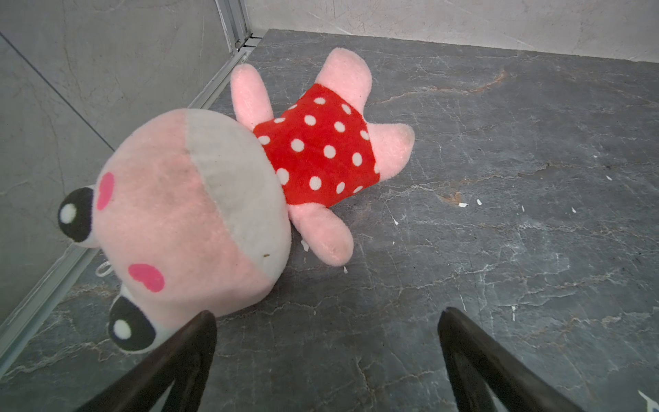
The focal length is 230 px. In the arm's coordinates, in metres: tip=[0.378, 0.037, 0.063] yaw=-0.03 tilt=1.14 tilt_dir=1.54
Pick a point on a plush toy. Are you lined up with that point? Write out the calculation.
Plush toy: at (192, 221)
Spot straight below the gripper: (330, 346)
Gap right in the image ~ -0.060 m
Gap up in the image ~ 0.037 m
Image right, in the arm's axes = (cos(yaw), sin(yaw)) = (cos(-0.03), sin(-0.03)) = (1.000, -0.030)
Image up, in the arm's axes = (-sin(yaw), cos(yaw)) = (0.030, 1.000)
Move = gap right * image right + gap up * image up = -0.060 * (1.000, -0.030) + 0.037 * (0.030, 1.000) = (-0.059, 0.039) m
New position = tip + move = (0.378, 0.037) + (-0.059, 0.039) = (0.319, 0.076) m
Distance to move = sqrt((-0.059)**2 + 0.039**2) = 0.071 m
Lined up (within 0.02 m)? 0.071 >= 0.02, so no
